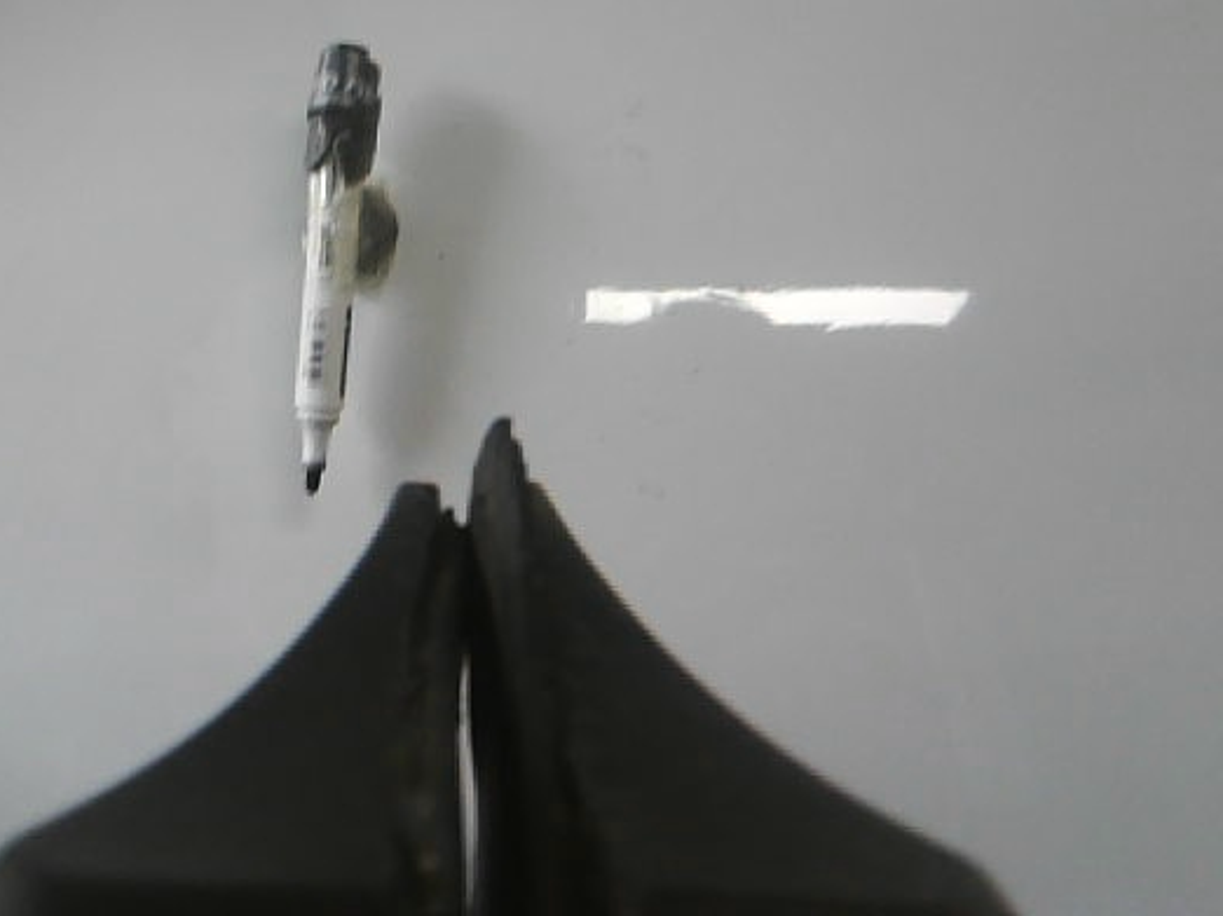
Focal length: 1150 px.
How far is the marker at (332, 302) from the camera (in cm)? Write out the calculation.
True size: about 12.8 cm
Edge pixels: (324, 470), (346, 44)
Apparent size = sqrt((346 - 324)^2 + (470 - 44)^2) = 427 px
Distance from the camera = focal length * true size / apparent size = 1150 * 12.8 / 427 = 34.5 cm
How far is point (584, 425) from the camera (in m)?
0.360
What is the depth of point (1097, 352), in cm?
35.6
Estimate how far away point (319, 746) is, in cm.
7.0
